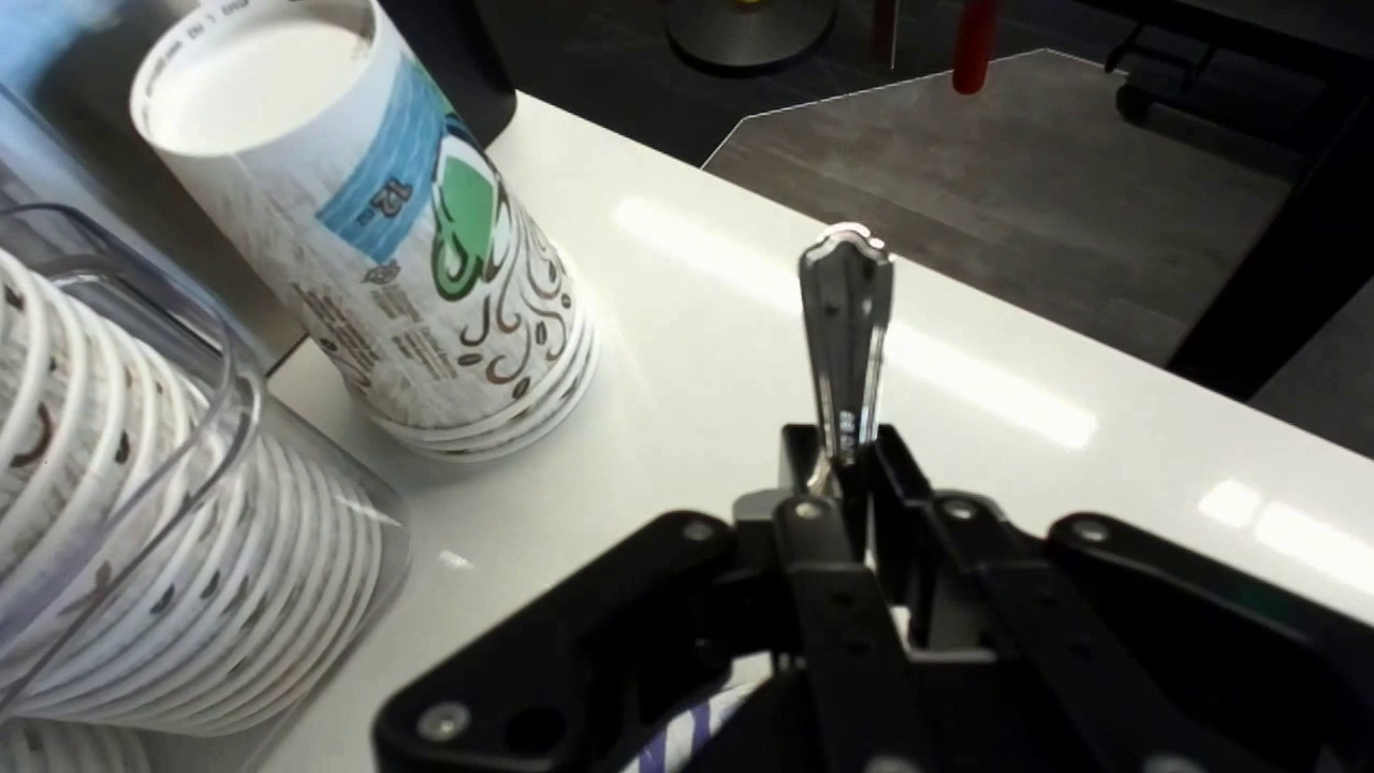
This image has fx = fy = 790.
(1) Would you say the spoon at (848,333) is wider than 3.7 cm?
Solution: No
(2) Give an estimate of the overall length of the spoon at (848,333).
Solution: Approx. 5.1 cm
